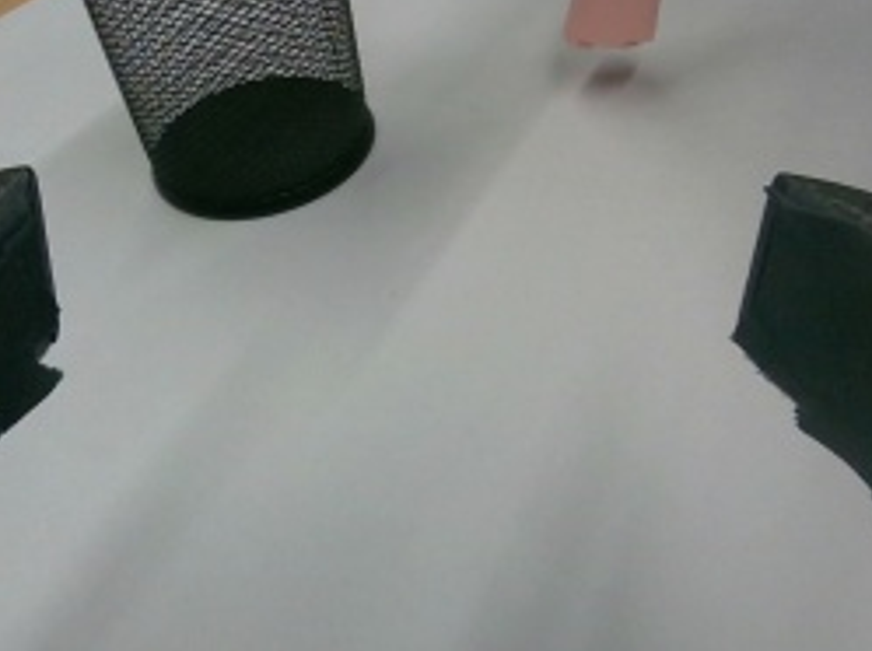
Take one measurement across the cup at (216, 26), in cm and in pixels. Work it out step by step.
Actual size ≈ 7.4 cm
Edges: (104, 41), (347, 10)
Size in pixels = √((347 − 104)² + (41 − 10)²) = 245 px
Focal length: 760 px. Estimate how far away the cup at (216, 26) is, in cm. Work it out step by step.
Depth = focal length × actual size ÷ size in pixels = 760 × 7.4 ÷ 245 = 23.0 cm
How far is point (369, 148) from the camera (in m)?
0.270
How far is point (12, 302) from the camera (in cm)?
8.3
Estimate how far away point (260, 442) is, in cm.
18.4
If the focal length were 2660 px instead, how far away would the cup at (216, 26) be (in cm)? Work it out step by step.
Depth = focal length × actual size ÷ size in pixels = 2660 × 7.4 ÷ 245 = 80.3 cm
